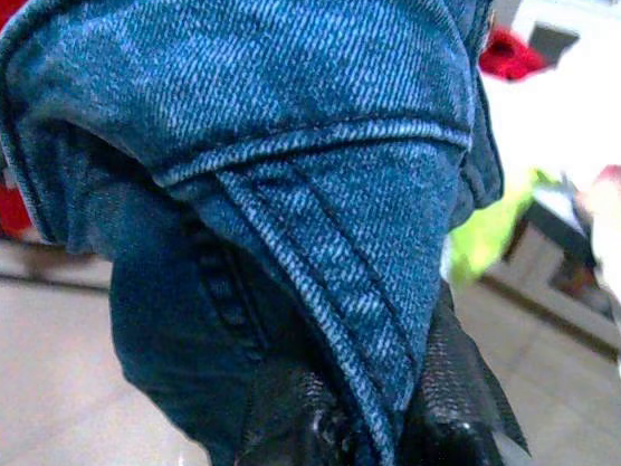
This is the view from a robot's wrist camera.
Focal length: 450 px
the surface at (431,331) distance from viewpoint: 6.7 cm.
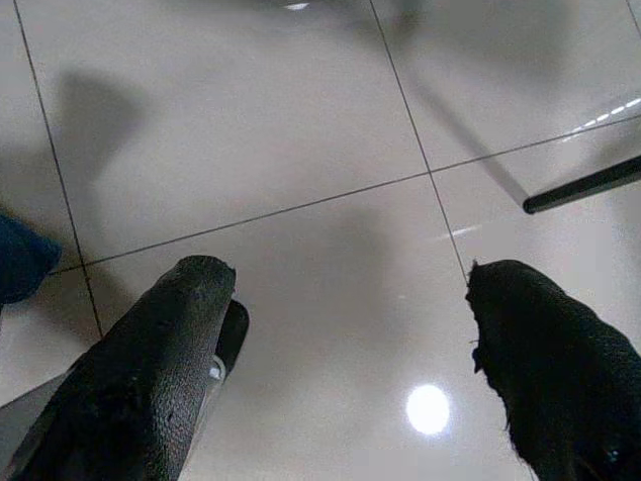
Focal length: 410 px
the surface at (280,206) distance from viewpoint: 64.7 cm.
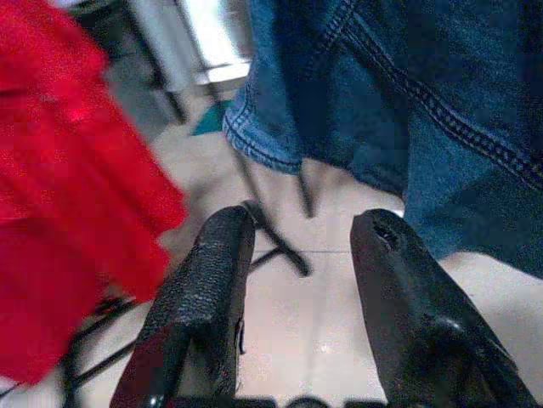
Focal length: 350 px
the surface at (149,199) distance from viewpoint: 79.0 cm.
